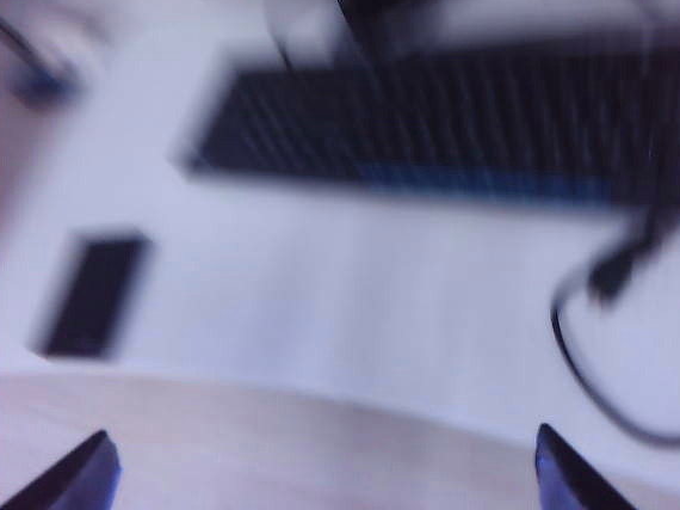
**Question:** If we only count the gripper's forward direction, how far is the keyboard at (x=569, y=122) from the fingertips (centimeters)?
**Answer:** Approximately 31.0 centimeters.

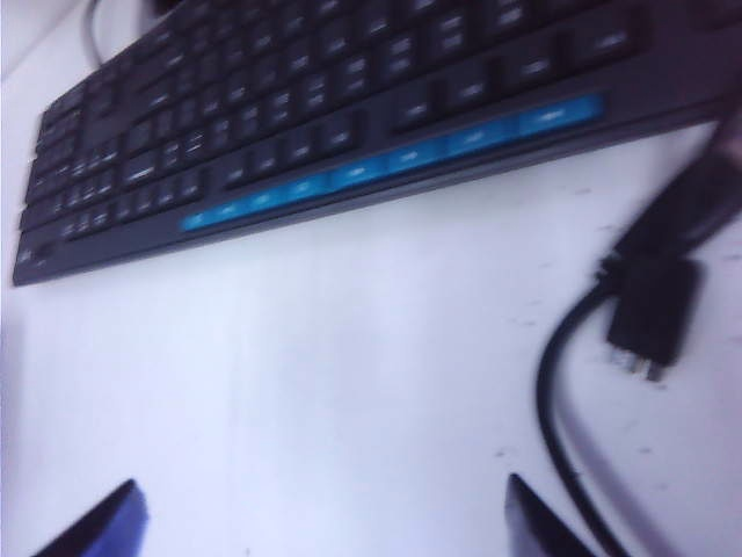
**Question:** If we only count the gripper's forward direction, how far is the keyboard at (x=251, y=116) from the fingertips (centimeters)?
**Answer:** Approximately 15.8 centimeters.

